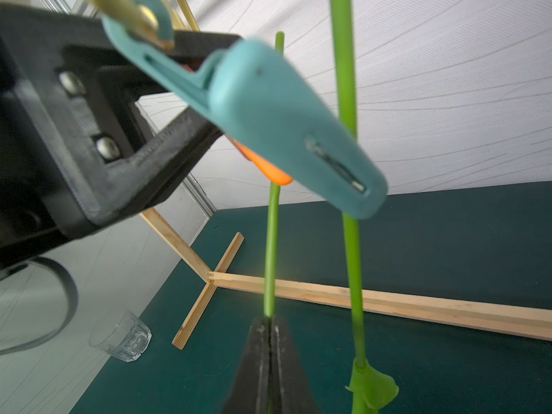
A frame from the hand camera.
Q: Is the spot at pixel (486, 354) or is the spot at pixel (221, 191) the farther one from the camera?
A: The spot at pixel (221, 191).
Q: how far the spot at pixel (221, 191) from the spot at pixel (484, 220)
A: 65.9 cm.
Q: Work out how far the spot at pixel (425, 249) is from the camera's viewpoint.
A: 40.4 cm.
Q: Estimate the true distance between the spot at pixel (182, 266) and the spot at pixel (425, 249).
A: 59.9 cm.
